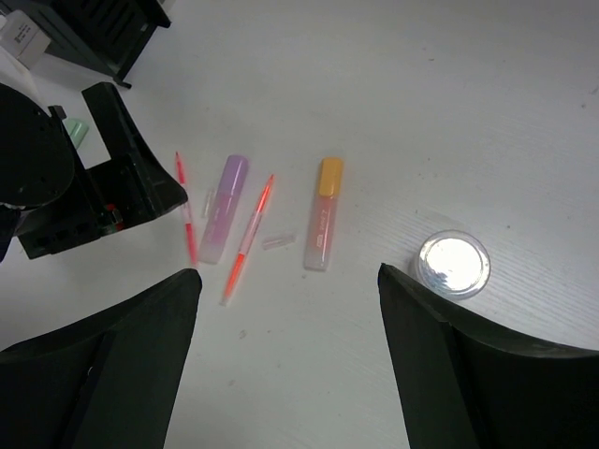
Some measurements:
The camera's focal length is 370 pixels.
- Which is farther out, the green marker at (77, 131) or the orange-capped marker at (323, 224)?
= green marker
- Judging by the image, how wide do you think the orange-capped marker at (323, 224) is, in mm? A rough figure will do.
= 24
- Let me know the length of the orange-capped marker at (323, 224). In mm, please. A rough figure will do.
= 119
- The orange-capped marker at (323, 224) to the green marker at (77, 131), how far, in mm? A rough figure will do.
= 331
